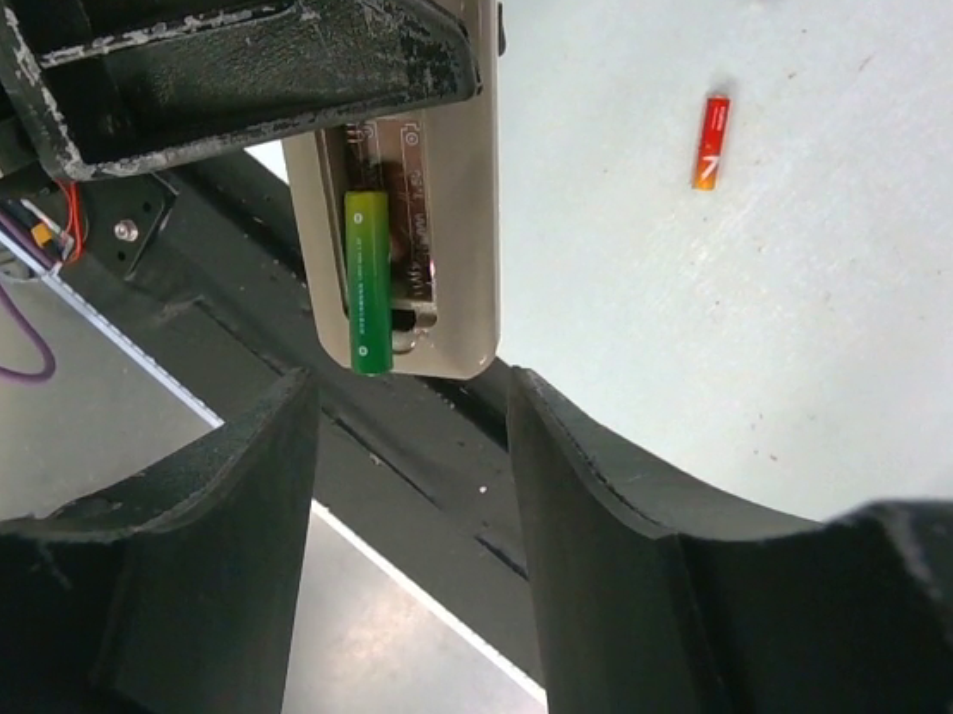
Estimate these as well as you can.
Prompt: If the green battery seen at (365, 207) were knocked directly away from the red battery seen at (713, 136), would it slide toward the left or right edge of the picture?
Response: left

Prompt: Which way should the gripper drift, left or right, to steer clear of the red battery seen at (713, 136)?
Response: left

